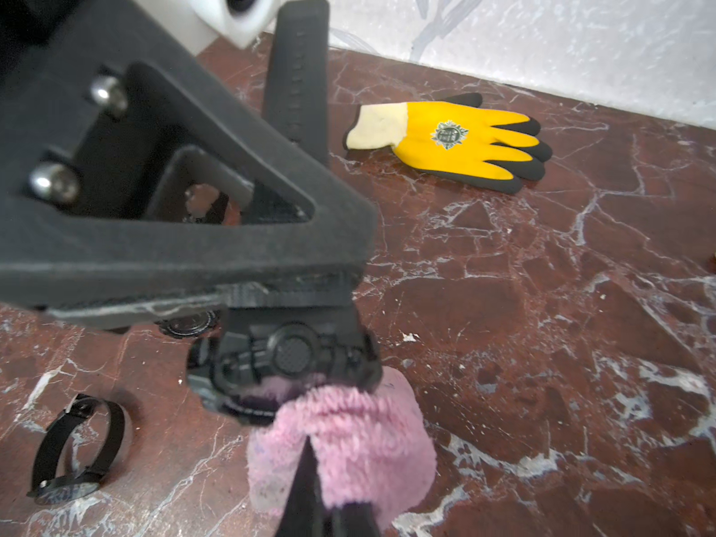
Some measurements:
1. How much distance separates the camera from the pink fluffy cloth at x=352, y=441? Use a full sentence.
The distance between the lens and the pink fluffy cloth at x=352, y=441 is 7.3 centimeters.
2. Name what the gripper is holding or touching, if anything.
The gripper appears to be holding a black watch, with a fluffy pink cloth right at its tip.
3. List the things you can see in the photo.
A black gripper, black watches, a fluffy pink cloth and a yellow and black glove are in view on a reddish-brown marbled surface.
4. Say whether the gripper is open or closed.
The gripper appears to be closed on something rather than wide open.
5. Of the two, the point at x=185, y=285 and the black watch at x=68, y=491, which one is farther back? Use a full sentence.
As for the point at x=185, y=285 and the black watch at x=68, y=491, the farther away is the black watch at x=68, y=491.
